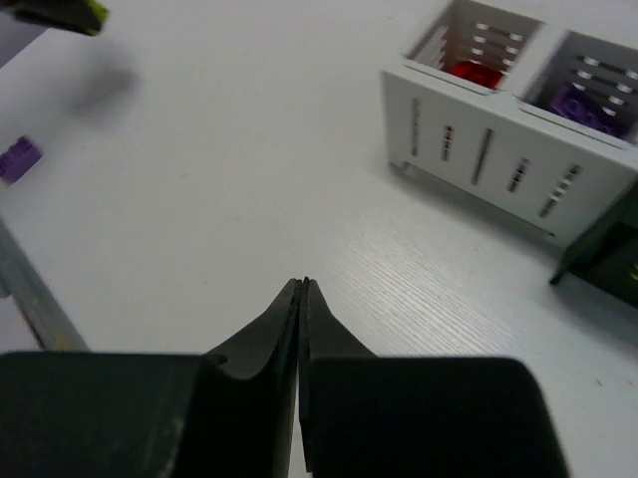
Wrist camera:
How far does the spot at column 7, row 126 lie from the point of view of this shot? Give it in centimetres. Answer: approx. 58.4 cm
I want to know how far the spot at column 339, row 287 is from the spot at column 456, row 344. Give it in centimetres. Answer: approx. 11.7 cm
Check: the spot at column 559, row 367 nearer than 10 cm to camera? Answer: no
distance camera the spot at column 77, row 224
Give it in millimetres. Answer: approx. 482 mm
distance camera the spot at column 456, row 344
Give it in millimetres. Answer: approx. 338 mm
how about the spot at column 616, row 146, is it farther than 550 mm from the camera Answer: no
